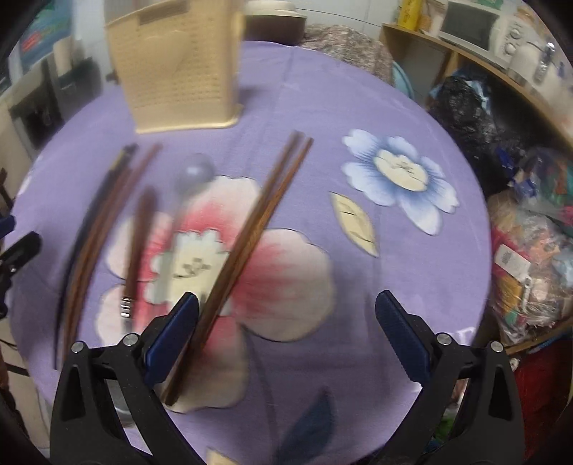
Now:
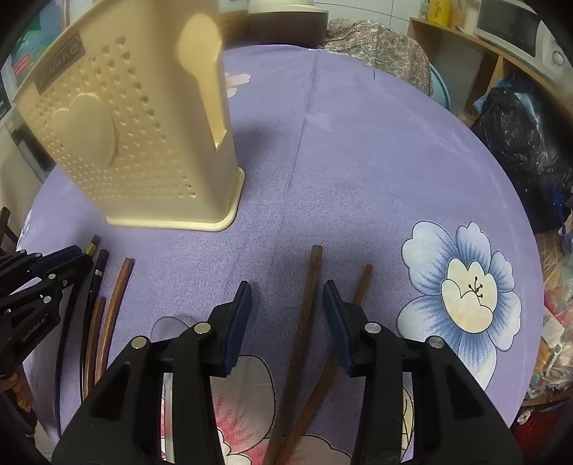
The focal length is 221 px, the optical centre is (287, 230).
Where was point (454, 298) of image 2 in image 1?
[387, 167]
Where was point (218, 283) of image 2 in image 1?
[224, 147]
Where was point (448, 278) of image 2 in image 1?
[379, 157]
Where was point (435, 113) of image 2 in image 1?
[383, 88]
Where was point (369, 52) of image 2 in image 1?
[339, 50]
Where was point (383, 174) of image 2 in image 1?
[332, 110]
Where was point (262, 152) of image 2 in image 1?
[253, 98]
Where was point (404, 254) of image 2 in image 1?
[343, 141]
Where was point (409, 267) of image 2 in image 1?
[348, 146]
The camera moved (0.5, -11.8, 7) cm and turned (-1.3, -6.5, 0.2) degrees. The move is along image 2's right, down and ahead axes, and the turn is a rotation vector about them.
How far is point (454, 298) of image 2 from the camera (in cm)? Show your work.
In image 1: (387, 167)
Lens distortion: too large to triangulate
Depth by eye ≈ 11.7 cm
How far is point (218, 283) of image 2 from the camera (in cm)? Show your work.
In image 1: (224, 147)
Lens distortion: too large to triangulate
Depth by eye ≈ 13.1 cm
